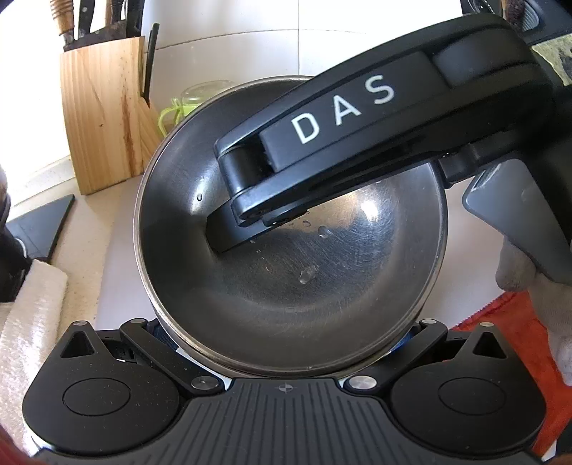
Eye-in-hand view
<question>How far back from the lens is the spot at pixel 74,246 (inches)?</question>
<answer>Approx. 10.0 inches</answer>
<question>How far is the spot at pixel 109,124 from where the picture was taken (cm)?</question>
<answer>Approx. 25.9 centimeters</answer>
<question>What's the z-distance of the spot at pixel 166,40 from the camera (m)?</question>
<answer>Approx. 0.272 meters</answer>
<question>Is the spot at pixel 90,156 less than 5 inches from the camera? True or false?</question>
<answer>False</answer>
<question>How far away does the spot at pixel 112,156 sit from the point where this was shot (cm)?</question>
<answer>Approx. 29.2 centimeters</answer>
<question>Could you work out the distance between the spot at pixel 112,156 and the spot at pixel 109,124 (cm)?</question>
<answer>Approx. 4.8 centimeters</answer>
